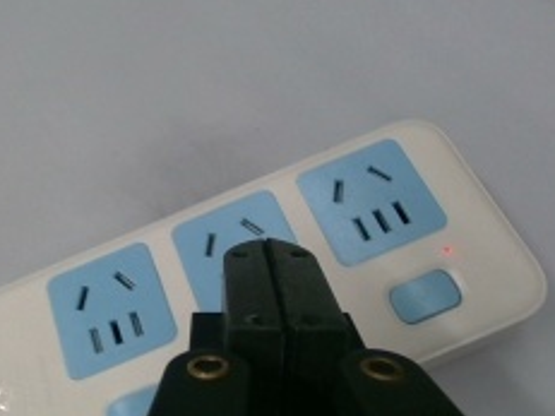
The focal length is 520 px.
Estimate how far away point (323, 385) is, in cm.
7.5
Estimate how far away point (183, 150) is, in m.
0.209
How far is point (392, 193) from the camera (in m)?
0.157
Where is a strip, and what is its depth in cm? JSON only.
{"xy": [123, 316], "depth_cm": 15.3}
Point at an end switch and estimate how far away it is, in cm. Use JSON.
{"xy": [426, 292], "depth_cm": 14.4}
